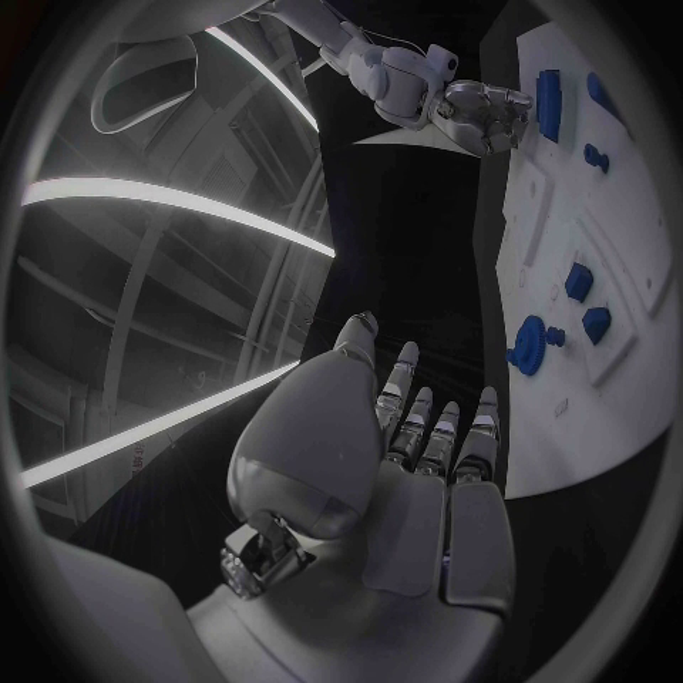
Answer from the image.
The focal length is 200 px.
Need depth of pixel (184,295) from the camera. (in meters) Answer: ~1.468 meters
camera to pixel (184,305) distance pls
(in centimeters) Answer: ~150.3 centimeters
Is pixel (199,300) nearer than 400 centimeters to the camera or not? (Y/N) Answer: Y
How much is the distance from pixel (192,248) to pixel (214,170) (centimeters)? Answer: ~70.8 centimeters
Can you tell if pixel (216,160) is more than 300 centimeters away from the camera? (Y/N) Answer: N
